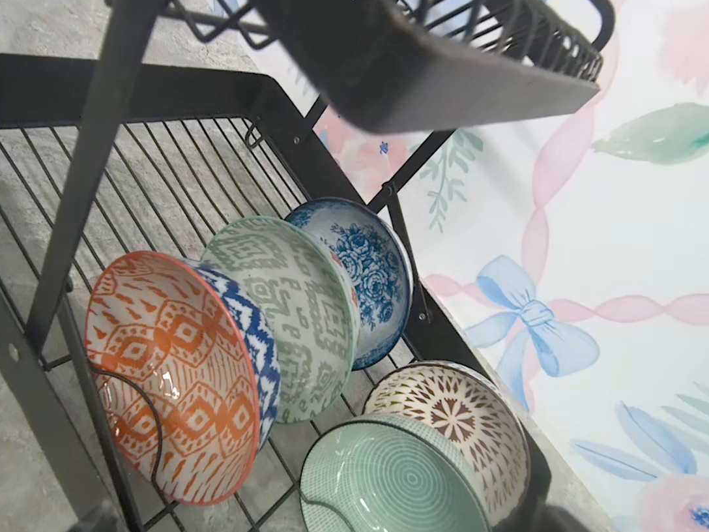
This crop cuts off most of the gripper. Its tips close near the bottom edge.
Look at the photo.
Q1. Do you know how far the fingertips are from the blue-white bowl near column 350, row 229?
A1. 26.2 cm

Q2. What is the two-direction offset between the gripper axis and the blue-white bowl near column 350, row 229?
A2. 2.0 cm to the right, 3.3 cm down

